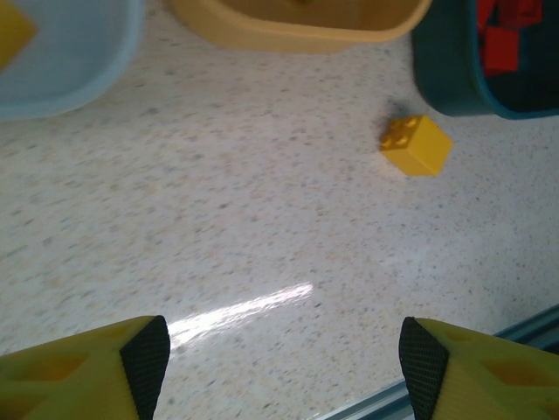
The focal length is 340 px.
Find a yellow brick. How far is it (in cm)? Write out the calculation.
Location: (417, 145)
Endpoints: (388, 122), (442, 167)
Span in pixels = sqrt((442 - 388)^2 + (167 - 122)^2) = 70 px
Physical span ≈ 5.5 cm
Depth = focal length * physical span / span in pixels = 340 * 5.5 / 70 = 26.7 cm
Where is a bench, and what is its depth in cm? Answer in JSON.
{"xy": [262, 219], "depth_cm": 24.4}
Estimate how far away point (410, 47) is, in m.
0.281
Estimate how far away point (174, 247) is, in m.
0.221
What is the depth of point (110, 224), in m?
0.204
